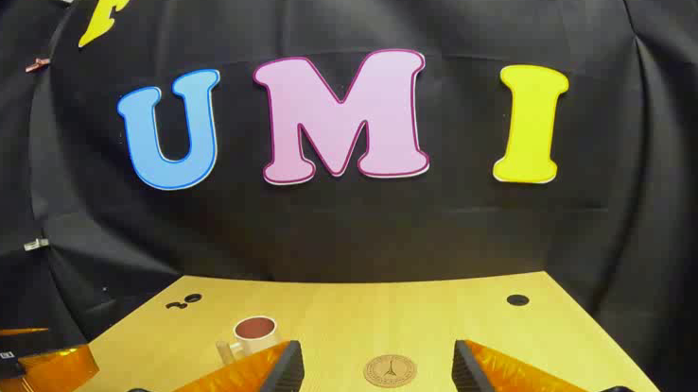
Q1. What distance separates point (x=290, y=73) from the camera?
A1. Close to 58.6 cm.

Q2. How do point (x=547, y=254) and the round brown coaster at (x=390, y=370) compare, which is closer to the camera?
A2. The round brown coaster at (x=390, y=370) is in front.

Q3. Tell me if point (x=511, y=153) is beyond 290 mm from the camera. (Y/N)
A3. Y

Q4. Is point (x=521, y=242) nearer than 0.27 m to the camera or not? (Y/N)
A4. N

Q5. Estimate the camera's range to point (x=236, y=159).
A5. About 66.8 cm.

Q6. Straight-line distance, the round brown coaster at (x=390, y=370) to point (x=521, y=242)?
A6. Best guess: 48.8 cm.

